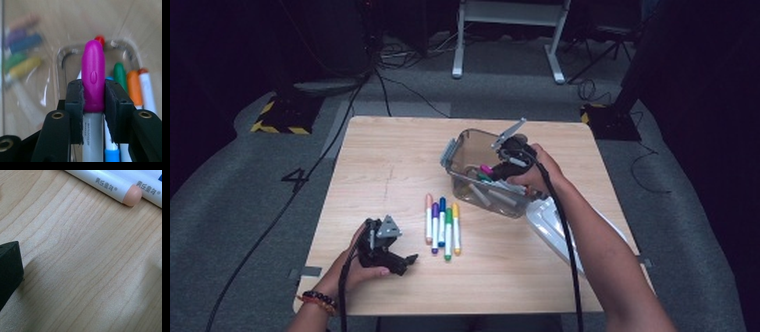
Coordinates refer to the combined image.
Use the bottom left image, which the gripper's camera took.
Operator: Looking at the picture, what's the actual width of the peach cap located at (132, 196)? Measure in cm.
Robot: 1.2 cm.
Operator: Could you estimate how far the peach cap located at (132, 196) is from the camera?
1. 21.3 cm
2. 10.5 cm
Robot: 2
